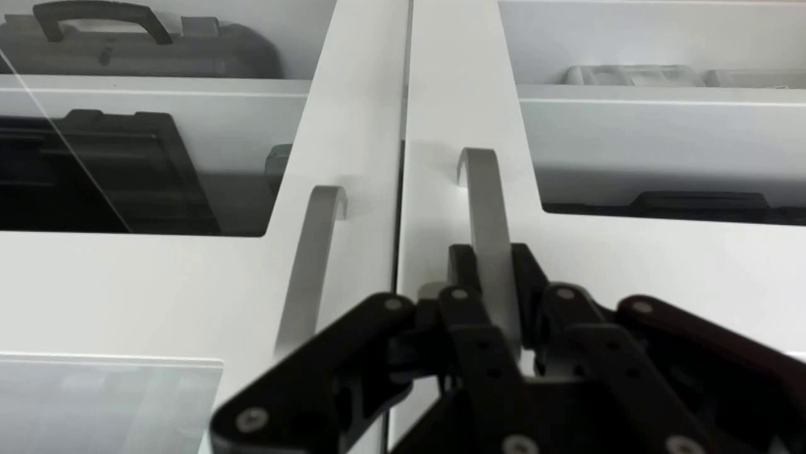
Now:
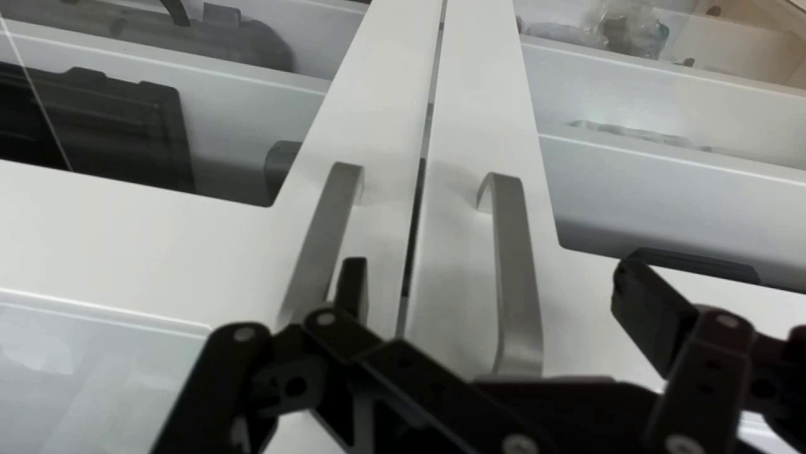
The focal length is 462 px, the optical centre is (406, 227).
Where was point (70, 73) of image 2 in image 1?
[70, 116]
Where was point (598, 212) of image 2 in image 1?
[595, 164]
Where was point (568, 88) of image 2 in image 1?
[556, 35]
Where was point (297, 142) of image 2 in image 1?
[291, 145]
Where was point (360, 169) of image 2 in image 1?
[338, 189]
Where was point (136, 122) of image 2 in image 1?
[138, 154]
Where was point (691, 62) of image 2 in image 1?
out of view
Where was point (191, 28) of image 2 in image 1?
[173, 45]
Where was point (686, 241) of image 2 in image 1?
[690, 178]
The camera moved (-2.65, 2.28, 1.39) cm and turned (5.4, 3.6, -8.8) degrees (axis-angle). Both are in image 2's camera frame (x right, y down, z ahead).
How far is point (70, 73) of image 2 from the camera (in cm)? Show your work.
Same point in image 1: (70, 116)
Lens distortion: small
Without the rotation = (70, 116) rotated by (-5.4, -3.6, 8.8) degrees = (51, 104)
Parallax in y = 104 - 73 = 31 px
Pixels from centre = 104 - 227 = -123 px
Depth = (focal length * move down - pixels from centre * move ahead) / parallax = (462 * 2.28 - (-123) * 1.39) / 31 = (1053.36 - (-170.97)) / 31 = 1224.33 / 31 = 39.5 cm
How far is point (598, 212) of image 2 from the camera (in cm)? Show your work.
Same point in image 1: (595, 164)
Lens distortion: small
Without the rotation = (595, 164) rotated by (-5.4, -3.6, 8.8) degrees = (565, 235)
Parallax in x = 565 - 598 = -33 px
Pixels from centre = 565 - 406 = 159 px
Depth = (focal length * move right - pixels from centre * move ahead) / parallax = (462 * (-2.65) - 159 * 1.39) / (-33) = (-1224.3 - 221.01) / (-33) = -1445.31 / (-33) = 43.8 cm
